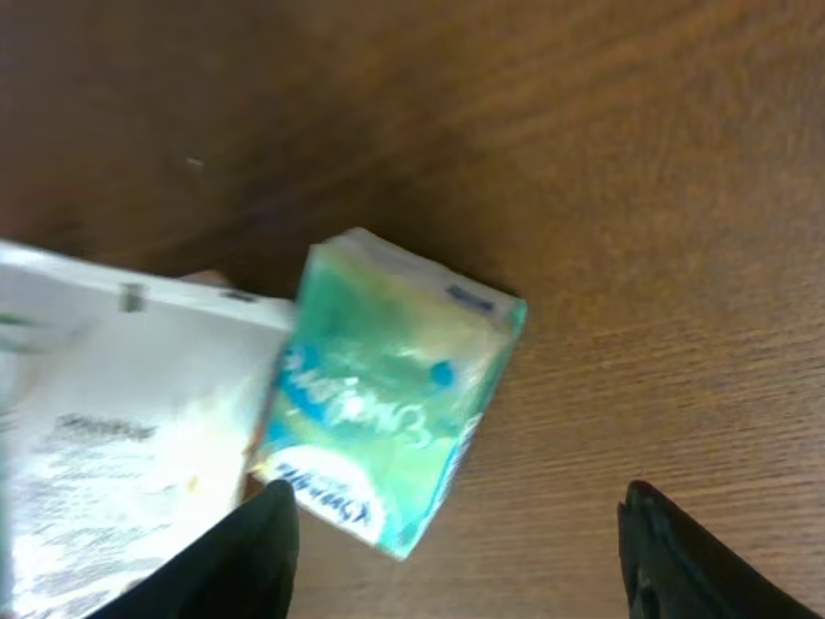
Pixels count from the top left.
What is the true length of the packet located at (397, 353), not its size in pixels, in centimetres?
7.3 centimetres.

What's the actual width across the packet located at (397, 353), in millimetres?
51 millimetres.

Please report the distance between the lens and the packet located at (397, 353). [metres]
0.128 metres.

